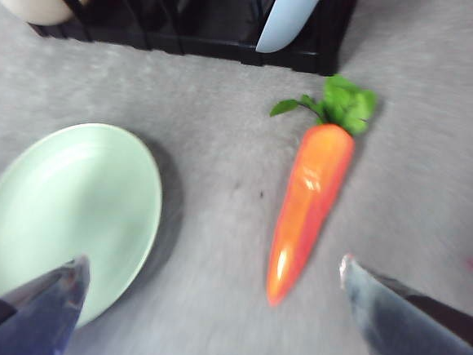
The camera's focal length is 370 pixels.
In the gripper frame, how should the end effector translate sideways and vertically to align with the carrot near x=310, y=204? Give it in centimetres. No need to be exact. 7 to the right, 3 down
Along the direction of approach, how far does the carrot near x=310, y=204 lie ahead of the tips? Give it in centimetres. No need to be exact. 14
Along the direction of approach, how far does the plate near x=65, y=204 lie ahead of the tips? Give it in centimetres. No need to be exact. 23
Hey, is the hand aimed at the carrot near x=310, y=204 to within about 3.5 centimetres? No
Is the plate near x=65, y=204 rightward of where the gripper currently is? No
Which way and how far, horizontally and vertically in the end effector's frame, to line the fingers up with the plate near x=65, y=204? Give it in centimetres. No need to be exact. 16 to the left, 7 down
